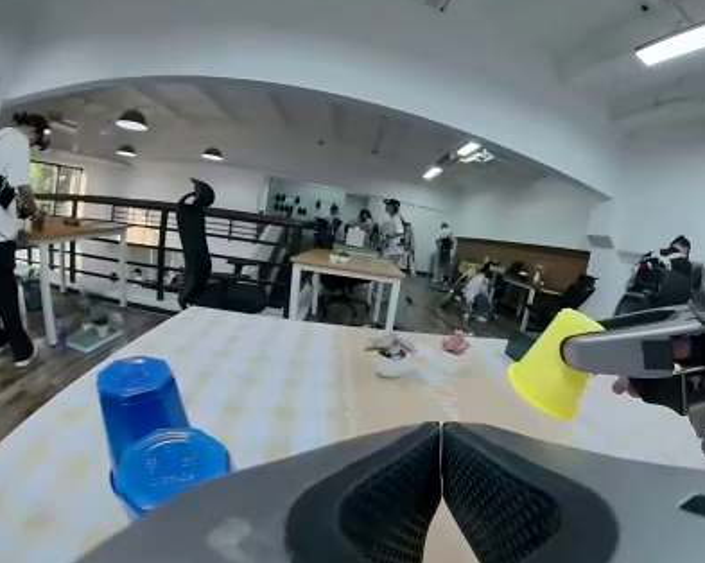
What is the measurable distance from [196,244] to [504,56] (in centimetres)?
323.5

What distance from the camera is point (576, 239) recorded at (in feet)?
9.885

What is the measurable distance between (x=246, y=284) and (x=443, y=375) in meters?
1.807

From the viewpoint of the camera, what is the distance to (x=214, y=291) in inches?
69.18

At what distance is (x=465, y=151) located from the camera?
405.0 cm

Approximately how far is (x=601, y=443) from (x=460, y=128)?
2646mm

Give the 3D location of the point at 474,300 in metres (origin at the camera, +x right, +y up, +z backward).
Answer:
(1.800, -0.280, -3.755)

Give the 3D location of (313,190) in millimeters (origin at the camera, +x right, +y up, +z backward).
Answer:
(-772, 1671, -5090)

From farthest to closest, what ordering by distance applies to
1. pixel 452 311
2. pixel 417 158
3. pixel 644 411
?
pixel 417 158 → pixel 452 311 → pixel 644 411

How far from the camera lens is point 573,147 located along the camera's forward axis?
2185mm

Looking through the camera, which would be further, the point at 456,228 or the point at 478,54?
the point at 456,228

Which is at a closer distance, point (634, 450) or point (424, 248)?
point (634, 450)

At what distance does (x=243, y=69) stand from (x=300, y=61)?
0.506 meters

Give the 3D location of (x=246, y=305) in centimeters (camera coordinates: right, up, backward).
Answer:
(-69.7, -15.3, -181.9)

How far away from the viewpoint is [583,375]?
0.149 meters

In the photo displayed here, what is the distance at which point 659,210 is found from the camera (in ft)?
5.625

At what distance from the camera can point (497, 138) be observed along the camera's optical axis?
2.207 meters

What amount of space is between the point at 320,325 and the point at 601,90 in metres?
3.875

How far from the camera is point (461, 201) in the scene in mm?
4869

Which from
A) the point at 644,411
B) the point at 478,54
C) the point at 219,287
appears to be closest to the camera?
the point at 644,411

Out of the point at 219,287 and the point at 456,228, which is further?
the point at 456,228

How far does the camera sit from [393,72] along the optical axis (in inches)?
83.49

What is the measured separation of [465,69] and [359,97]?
1085 mm
